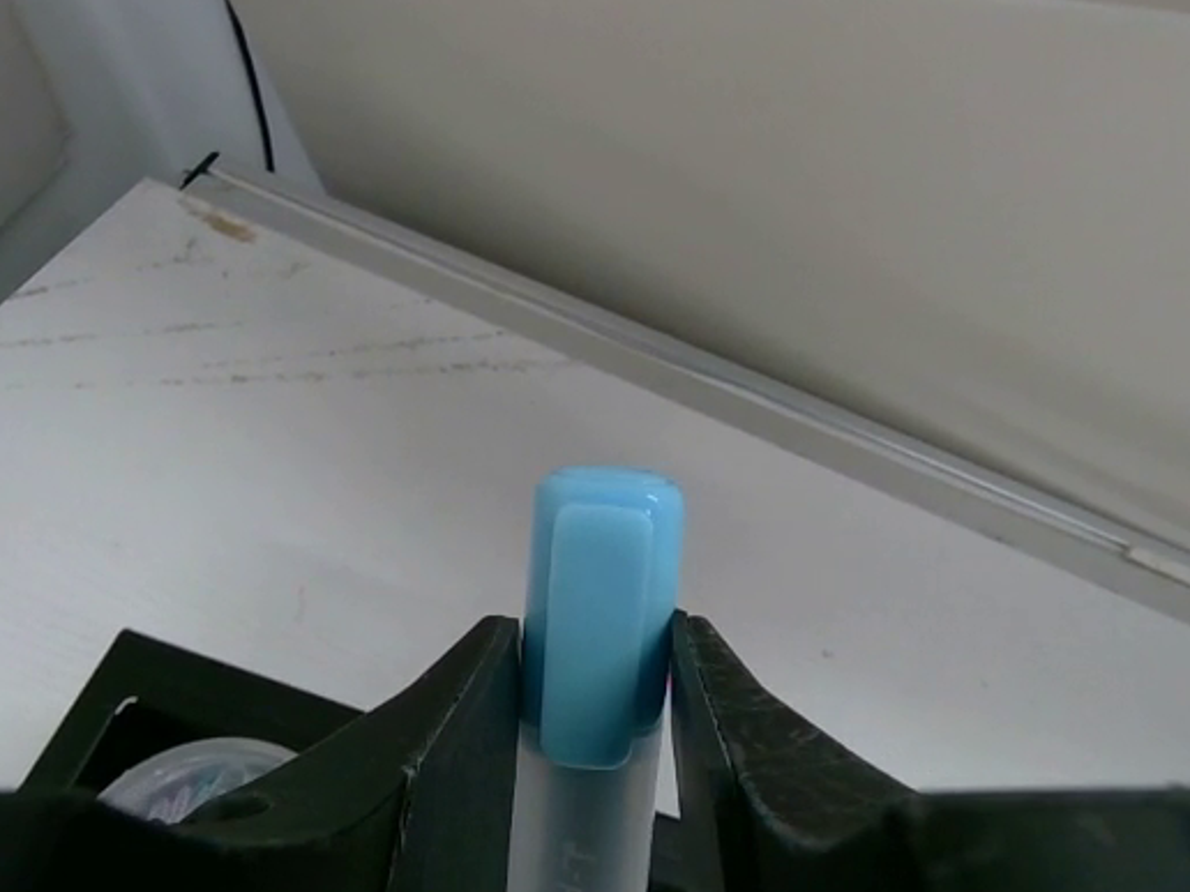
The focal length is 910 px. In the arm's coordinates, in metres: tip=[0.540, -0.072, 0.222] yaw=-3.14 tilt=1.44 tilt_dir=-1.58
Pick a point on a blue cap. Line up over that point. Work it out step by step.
Blue cap: at (603, 591)
Where the gripper would land: (593, 632)
Offset right in the picture ≈ 0.000 m
Offset up in the picture ≈ -0.001 m
Picture right, in the arm's axes = (cos(yaw), sin(yaw)) = (cos(-3.14), sin(-3.14)) = (-1.000, -0.002)
Picture up, in the arm's axes = (-sin(yaw), cos(yaw)) = (0.002, -1.000)
Move = offset right × picture right + offset up × picture up = 0.000 × (-1.000, -0.002) + (-0.001) × (0.002, -1.000) = (0.000, 0.001) m
New position = tip + move = (0.540, -0.072) + (0.000, 0.001) = (0.540, -0.071) m
Distance to move = √(0.000² + 0.001²) = 0.001 m
Lined up before moving (within 0.02 m)? 0.001 < 0.02, so yes
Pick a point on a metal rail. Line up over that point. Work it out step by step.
Metal rail: at (854, 441)
Where the gripper would land: (593, 632)
Offset right in the picture ≈ 0.143 m
Offset up in the picture ≈ 0.204 m
Picture right, in the arm's axes = (cos(yaw), sin(yaw)) = (cos(-3.14), sin(-3.14)) = (-1.000, -0.002)
Picture up, in the arm's axes = (-sin(yaw), cos(yaw)) = (0.002, -1.000)
Move = offset right × picture right + offset up × picture up = 0.143 × (-1.000, -0.002) + 0.204 × (0.002, -1.000) = (-0.143, -0.204) m
New position = tip + move = (0.540, -0.072) + (-0.143, -0.204) = (0.397, -0.276) m
Distance to move = √((-0.143)² + (-0.204)²) = 0.249 m
Lined up before moving (within 0.02 m)? 0.249 ≥ 0.02, so no
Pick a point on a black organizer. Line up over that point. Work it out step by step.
Black organizer: at (111, 701)
Where the gripper would land: (593, 632)
Offset right in the picture ≈ -0.104 m
Offset up in the picture ≈ 0.010 m (measured in the arm's xy plane; from this camera angle, the point appears below the landing spot)
Picture right, in the arm's axes = (cos(yaw), sin(yaw)) = (cos(-3.14), sin(-3.14)) = (-1.000, -0.002)
Picture up, in the arm's axes = (-sin(yaw), cos(yaw)) = (0.002, -1.000)
Move = offset right × picture right + offset up × picture up = -0.104 × (-1.000, -0.002) + 0.010 × (0.002, -1.000) = (0.104, -0.010) m
New position = tip + move = (0.540, -0.072) + (0.104, -0.010) = (0.644, -0.082) m
Distance to move = √(0.104² + (-0.010)²) = 0.104 m
Lined up before moving (within 0.02 m)? 0.104 ≥ 0.02, so no
